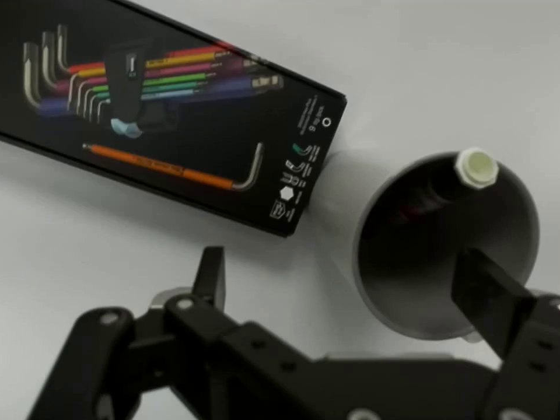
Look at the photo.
What width must the gripper clear to close on the marker?
15 mm
Estimate the true distance between the black box at (x=160, y=116) and the mug at (x=347, y=192).
115 mm
